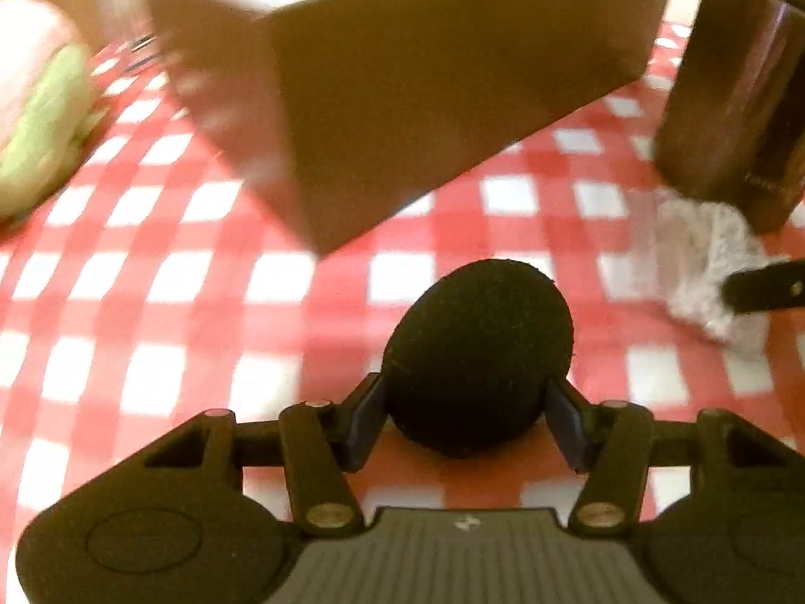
Any idea how wide the black foam ball is in centimeters? Roughly is fine.

5

Based on this photo, what's the distance between the black foam ball at column 470, row 358 and the brown box at column 347, row 101 in centimeters? Roughly is fine.

10

Guess how far the black foam ball is from the lens. (in centimeters) Roughly is fine.

13

